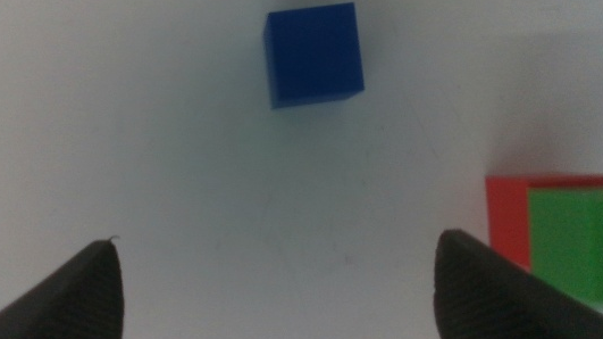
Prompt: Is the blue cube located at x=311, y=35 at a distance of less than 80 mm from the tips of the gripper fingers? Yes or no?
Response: No.

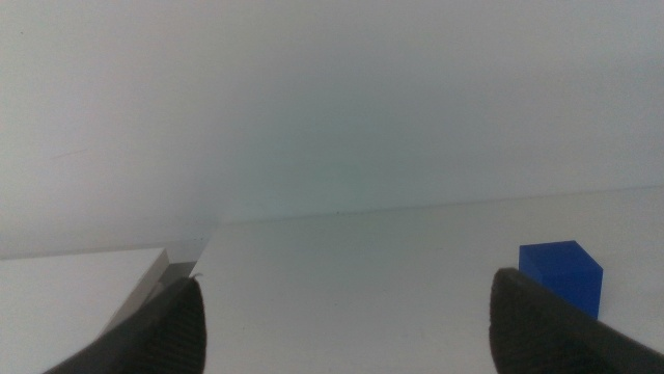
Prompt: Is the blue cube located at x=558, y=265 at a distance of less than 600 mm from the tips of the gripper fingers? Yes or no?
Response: Yes.

